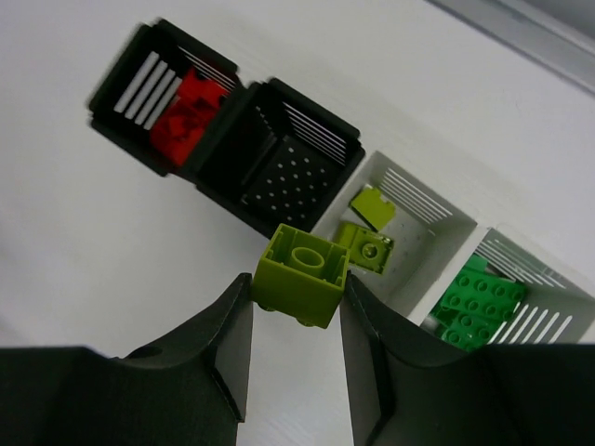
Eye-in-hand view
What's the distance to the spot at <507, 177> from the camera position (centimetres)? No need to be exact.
Depth: 31 centimetres.
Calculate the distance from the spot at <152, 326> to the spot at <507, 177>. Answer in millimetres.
341 millimetres or so.
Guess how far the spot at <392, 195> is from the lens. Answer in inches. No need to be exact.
It's 12 inches away.
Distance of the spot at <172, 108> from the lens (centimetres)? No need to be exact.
It's about 30 centimetres away.
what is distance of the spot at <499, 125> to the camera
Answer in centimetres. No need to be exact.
32 centimetres from the camera.
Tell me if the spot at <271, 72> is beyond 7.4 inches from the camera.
Yes.
